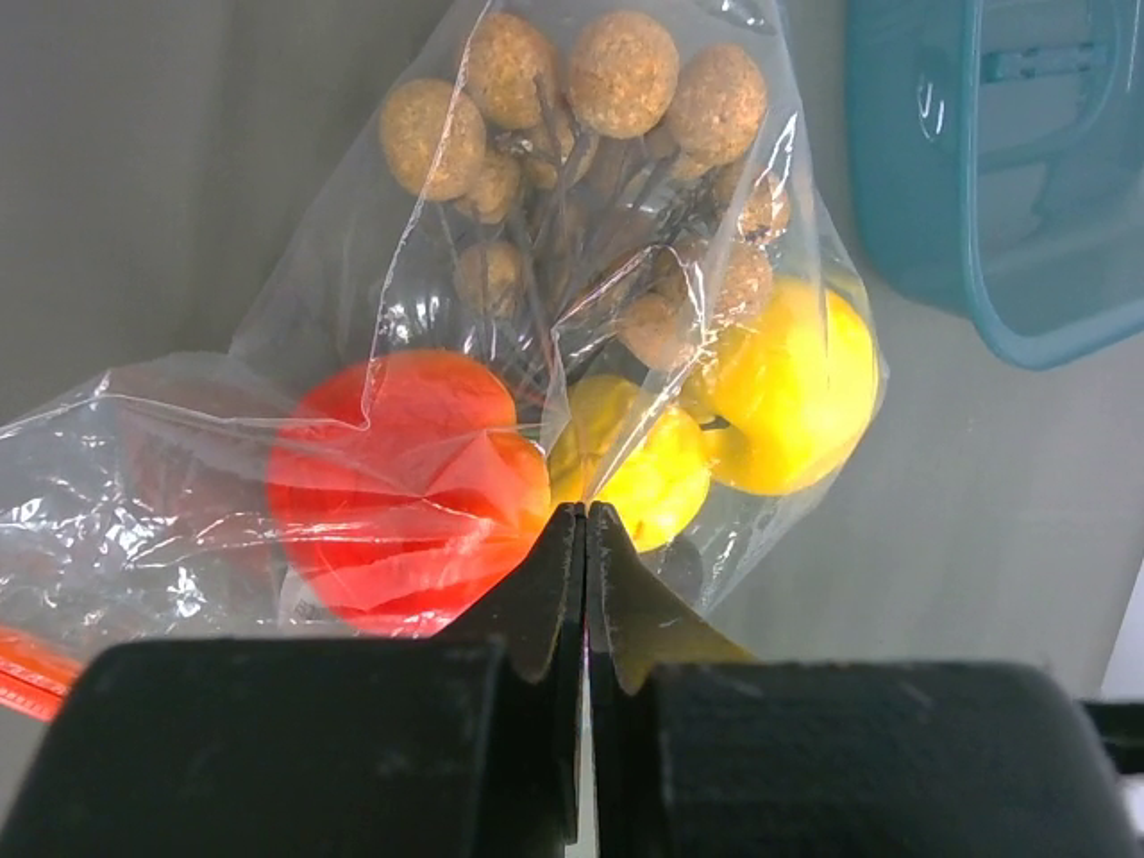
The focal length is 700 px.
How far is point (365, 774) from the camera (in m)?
0.03
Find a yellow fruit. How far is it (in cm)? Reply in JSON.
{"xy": [789, 376], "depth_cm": 21.4}
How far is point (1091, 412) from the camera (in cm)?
49.9
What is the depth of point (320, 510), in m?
0.18
